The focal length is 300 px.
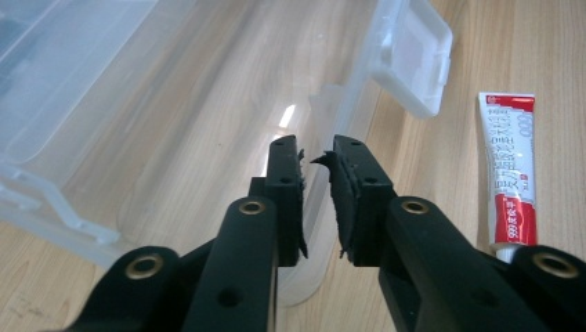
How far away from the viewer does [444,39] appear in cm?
19.1

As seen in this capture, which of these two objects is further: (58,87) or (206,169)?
(58,87)

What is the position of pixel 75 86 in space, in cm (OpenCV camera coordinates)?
(-24.4, -8.9, 33.3)

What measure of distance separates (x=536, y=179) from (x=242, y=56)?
0.262 metres

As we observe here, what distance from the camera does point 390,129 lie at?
229 millimetres

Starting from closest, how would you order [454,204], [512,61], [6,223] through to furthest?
[454,204], [512,61], [6,223]

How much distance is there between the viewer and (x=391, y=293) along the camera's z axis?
7.5cm

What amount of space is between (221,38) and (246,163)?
16.2cm

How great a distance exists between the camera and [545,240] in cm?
17.5

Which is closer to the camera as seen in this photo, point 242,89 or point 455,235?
point 455,235

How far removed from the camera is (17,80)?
1.180ft

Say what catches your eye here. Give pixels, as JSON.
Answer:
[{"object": "clear plastic box", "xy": [208, 104]}]

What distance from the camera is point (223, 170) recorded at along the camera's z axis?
242mm

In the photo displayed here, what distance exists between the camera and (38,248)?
0.804 ft

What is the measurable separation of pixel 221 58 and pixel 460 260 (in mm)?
297

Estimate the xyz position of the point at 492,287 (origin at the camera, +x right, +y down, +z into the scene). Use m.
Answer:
(0.035, 0.021, 0.051)

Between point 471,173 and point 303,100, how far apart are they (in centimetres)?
14.0

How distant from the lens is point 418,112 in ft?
0.571
